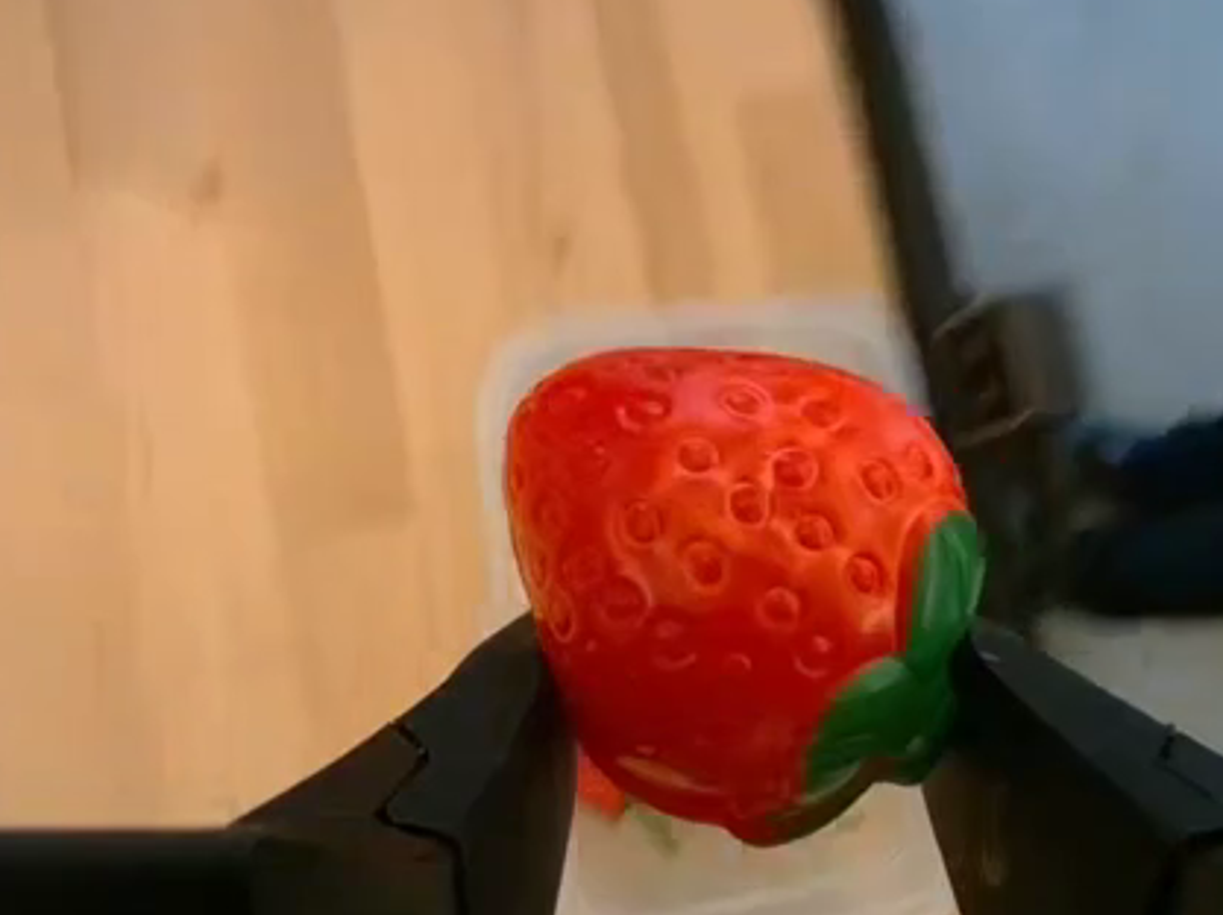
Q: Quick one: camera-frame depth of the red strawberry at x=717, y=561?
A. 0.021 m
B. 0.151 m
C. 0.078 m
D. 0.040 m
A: C
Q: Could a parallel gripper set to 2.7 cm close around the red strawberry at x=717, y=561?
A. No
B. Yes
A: A
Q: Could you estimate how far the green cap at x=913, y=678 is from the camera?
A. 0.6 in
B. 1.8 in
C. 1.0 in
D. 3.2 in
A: D
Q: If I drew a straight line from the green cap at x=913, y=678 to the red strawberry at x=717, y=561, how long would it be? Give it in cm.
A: 2.0 cm
